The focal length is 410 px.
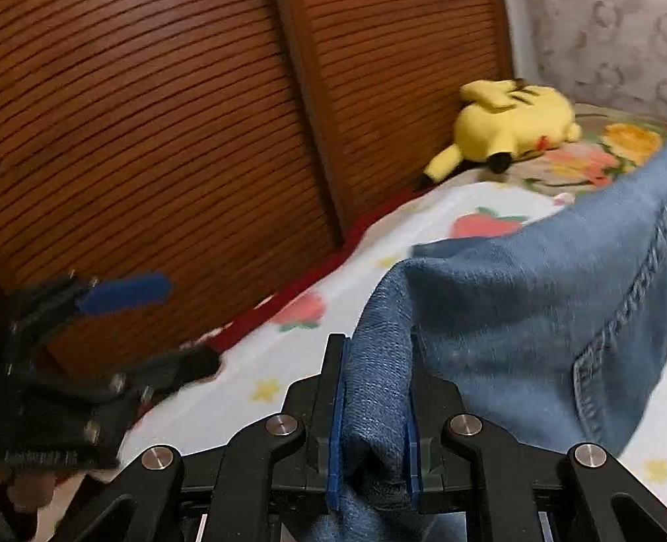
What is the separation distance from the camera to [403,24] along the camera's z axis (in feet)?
2.589

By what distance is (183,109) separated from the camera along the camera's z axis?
64.1 cm

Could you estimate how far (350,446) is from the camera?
0.090 metres

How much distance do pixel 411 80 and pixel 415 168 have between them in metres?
0.213

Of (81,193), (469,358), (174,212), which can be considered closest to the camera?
(469,358)

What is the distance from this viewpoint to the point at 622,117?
961 millimetres

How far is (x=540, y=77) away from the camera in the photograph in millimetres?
1789

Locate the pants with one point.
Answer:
[558, 281]

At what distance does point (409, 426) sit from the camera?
9.0 cm

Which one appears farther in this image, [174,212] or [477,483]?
[174,212]

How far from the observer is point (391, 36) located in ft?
2.570

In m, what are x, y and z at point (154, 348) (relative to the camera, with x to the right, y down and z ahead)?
(-0.357, 0.156, 0.758)

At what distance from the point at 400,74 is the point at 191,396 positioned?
79.5 centimetres

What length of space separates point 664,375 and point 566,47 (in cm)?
200.3

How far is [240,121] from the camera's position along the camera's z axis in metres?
0.712

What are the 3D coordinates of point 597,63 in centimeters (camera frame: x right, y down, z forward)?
(123.4, -97.7, 146.9)

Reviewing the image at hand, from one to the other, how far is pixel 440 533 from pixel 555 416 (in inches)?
2.44

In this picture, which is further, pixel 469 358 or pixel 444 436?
pixel 469 358
